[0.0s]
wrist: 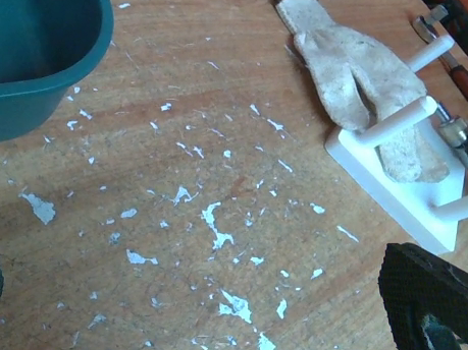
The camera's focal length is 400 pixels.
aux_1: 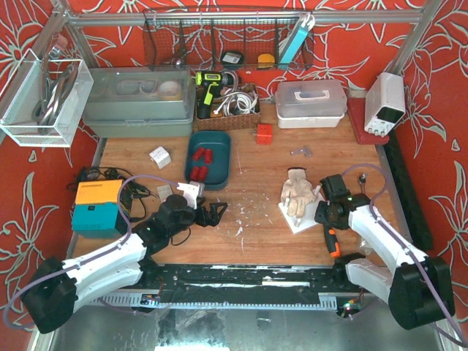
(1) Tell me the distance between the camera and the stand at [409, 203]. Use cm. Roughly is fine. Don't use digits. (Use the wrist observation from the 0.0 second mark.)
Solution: twenty-nine centimetres
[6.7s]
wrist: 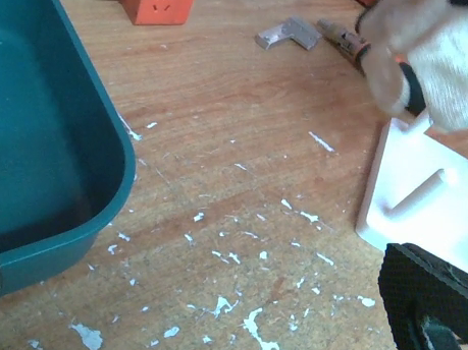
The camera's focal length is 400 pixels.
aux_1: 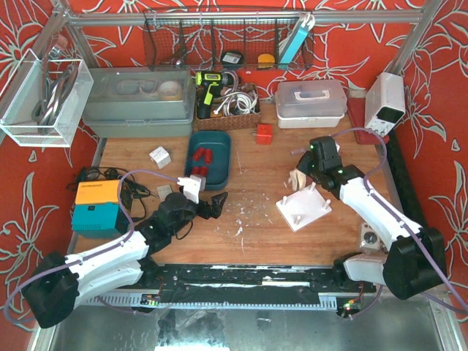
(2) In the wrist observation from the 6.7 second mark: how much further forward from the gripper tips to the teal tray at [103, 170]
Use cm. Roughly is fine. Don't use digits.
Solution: twelve centimetres
